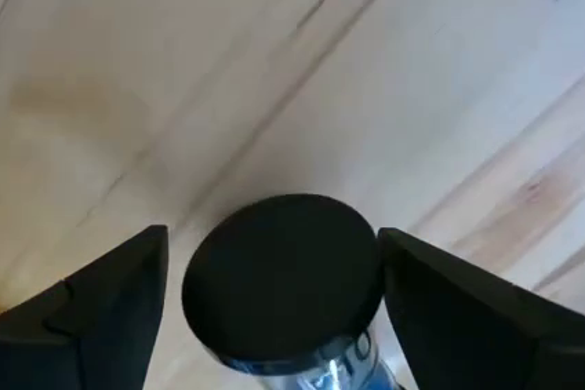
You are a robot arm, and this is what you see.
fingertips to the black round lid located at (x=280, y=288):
14 millimeters
